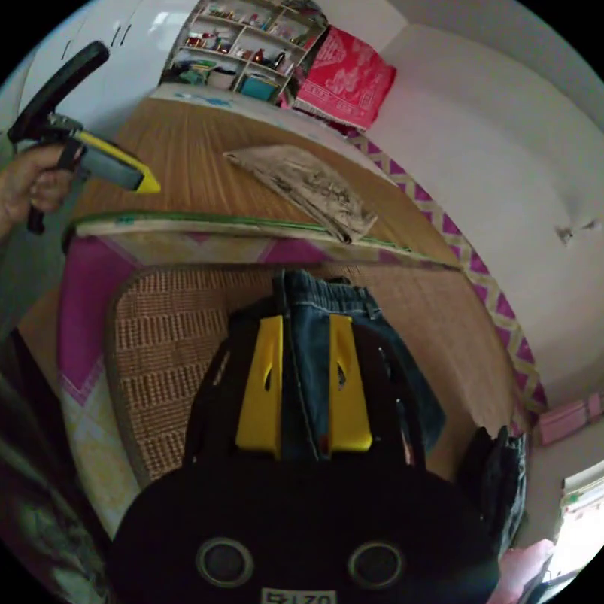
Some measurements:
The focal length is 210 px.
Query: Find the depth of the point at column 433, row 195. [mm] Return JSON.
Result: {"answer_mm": 1525}
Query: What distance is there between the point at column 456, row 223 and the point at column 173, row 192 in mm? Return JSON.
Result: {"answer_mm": 1890}
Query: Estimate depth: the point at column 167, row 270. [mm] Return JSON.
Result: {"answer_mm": 310}
